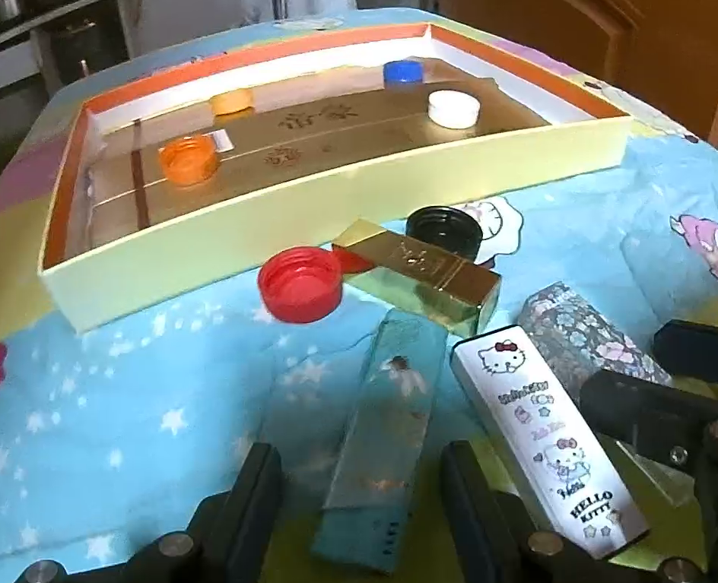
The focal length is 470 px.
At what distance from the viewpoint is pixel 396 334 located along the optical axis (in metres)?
0.142

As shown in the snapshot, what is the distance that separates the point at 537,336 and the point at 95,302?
15.5cm

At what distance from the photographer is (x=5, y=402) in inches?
5.35

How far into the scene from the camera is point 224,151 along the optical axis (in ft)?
0.806

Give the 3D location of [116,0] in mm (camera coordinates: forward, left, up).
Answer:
(1229, 831, 1031)

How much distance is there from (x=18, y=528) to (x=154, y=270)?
0.103 meters

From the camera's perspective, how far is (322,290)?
0.523ft

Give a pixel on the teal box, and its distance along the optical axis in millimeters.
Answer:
[382,433], 119 millimeters

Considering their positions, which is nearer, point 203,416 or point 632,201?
point 203,416

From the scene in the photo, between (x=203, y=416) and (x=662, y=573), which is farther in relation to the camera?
(x=203, y=416)

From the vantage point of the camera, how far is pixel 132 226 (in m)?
0.206

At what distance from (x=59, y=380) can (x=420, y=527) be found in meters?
0.134

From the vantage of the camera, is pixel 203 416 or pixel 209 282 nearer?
pixel 203 416

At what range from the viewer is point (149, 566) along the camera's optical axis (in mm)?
64

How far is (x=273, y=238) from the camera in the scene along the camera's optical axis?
17.5 cm

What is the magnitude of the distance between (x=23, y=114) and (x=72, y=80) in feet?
1.024

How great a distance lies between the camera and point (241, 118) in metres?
0.276

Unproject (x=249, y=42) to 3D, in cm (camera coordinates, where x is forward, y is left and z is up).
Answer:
(48.2, 12.7, 29.3)
